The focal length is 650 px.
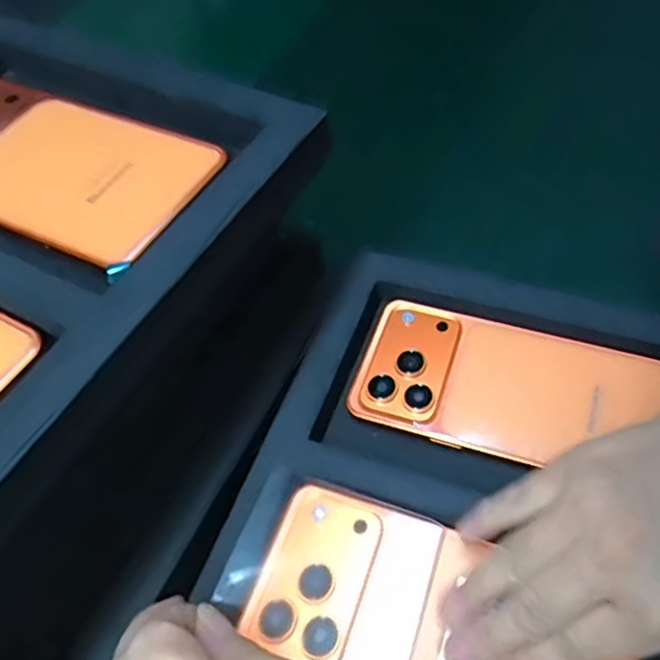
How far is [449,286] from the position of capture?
1.206 feet

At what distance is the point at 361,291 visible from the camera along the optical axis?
1.225 feet

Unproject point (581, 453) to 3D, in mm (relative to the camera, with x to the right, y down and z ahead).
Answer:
(107, 52, 270)

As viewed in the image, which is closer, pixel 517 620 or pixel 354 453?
pixel 517 620

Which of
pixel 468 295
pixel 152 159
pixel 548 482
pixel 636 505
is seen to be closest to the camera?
pixel 636 505

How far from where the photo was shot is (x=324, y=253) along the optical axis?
14.59 inches

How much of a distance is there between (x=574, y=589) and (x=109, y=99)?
0.998 ft

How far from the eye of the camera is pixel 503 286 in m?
0.359

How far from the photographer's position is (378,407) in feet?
1.134

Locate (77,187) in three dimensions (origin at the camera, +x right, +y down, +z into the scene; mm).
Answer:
(-108, -63, 291)

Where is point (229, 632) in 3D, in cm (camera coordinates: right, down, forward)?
(-3.6, 11.2, 27.0)

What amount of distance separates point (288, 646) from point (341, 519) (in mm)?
54

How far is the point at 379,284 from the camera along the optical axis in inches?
14.85

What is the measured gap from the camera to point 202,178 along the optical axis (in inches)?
11.24

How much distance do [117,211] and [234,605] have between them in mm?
167

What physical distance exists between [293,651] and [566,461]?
0.141 metres

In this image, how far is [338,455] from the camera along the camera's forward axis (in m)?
0.327

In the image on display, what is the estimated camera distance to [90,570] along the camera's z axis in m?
0.290

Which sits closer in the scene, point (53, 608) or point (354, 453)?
point (53, 608)

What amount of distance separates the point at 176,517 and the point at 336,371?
102 mm

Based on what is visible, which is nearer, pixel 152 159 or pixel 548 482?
pixel 548 482

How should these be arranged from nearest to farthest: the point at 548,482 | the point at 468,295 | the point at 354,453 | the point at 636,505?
the point at 636,505 < the point at 548,482 < the point at 354,453 < the point at 468,295
